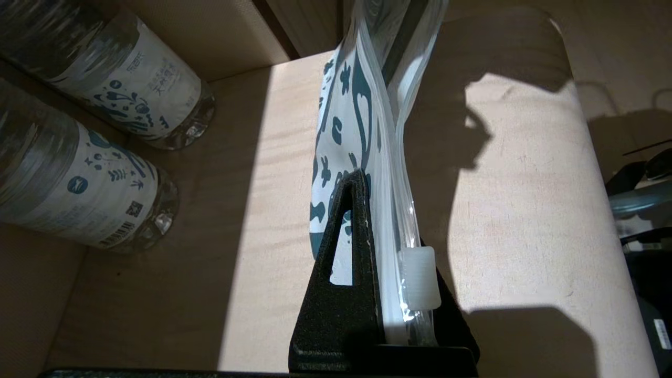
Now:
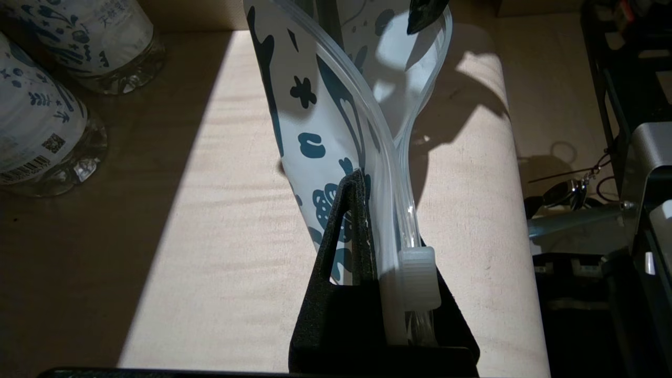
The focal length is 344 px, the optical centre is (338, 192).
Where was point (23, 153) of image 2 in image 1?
[113, 223]
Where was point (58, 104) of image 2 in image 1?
[132, 174]
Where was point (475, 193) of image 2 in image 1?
[545, 206]
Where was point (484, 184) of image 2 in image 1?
[555, 194]
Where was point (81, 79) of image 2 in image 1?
[150, 142]
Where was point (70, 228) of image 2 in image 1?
[158, 279]
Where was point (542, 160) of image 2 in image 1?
[641, 117]
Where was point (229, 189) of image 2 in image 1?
[286, 229]
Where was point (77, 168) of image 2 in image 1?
[158, 221]
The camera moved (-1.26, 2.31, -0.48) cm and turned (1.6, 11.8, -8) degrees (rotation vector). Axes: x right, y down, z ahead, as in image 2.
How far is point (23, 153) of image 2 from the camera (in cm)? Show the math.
Same point in image 1: (113, 223)
Lens distortion: small
With the camera's turn undone = (113, 223) rotated by (-1.6, -11.8, 8) degrees = (-10, 196)
Parallax in y = 196 - 153 = 43 px
Pixels from centre = 196 - 192 = 4 px
Depth = (focal length * move down - pixels from centre * move ahead) / parallax = (344 * 2.31 - 4 * (-0.48)) / 43 = (794.64 - (-1.92)) / 43 = 796.56 / 43 = 18.5 cm
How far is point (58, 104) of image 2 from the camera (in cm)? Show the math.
Same point in image 1: (132, 174)
Lens distortion: small
With the camera's turn undone = (132, 174) rotated by (-1.6, -11.8, 8) degrees = (26, 143)
Parallax in y = 143 - 104 = 39 px
Pixels from centre = 143 - 192 = -49 px
Depth = (focal length * move down - pixels from centre * move ahead) / parallax = (344 * 2.31 - (-49) * (-0.48)) / 39 = (794.64 - 23.52) / 39 = 771.12 / 39 = 19.8 cm
